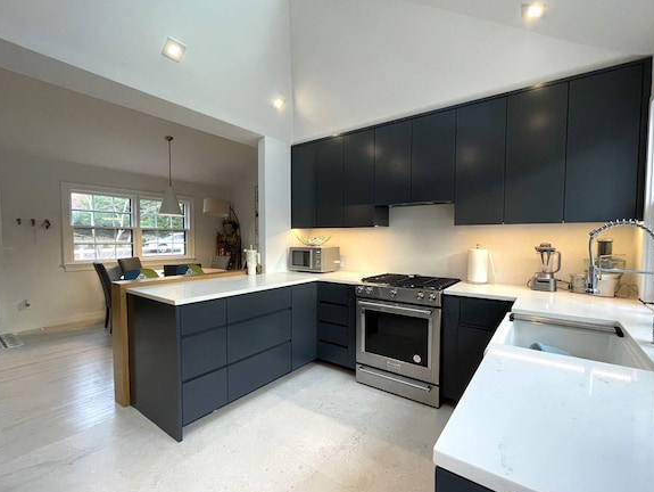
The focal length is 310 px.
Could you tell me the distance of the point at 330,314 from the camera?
2959mm

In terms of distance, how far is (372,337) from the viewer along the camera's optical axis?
2670mm

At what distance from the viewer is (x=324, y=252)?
3.25 m

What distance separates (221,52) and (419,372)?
9.78ft

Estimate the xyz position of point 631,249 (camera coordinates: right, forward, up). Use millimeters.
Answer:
(2219, 2126, -31)

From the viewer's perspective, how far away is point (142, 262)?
5.42m

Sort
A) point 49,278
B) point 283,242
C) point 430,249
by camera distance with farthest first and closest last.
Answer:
point 49,278 > point 283,242 > point 430,249

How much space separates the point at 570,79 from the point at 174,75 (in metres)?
2.83

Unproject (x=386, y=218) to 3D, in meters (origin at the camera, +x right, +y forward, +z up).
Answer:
(0.63, 3.20, 0.29)

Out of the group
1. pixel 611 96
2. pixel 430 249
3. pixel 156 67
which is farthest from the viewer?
pixel 430 249

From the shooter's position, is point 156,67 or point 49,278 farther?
point 49,278

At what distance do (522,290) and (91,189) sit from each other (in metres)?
5.88

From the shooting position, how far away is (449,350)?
2282 millimetres

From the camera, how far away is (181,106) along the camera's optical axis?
8.31 ft

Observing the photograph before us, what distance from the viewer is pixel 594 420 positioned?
2.20 feet

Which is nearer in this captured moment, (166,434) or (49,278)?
(166,434)

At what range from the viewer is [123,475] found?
1724 mm

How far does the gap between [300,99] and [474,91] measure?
1.65 metres

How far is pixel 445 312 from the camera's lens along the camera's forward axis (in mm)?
2293

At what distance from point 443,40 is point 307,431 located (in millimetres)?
2962

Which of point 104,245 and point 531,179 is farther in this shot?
point 104,245

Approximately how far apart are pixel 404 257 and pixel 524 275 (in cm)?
110

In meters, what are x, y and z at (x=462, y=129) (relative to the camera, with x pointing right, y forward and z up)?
(1.11, 2.48, 0.95)
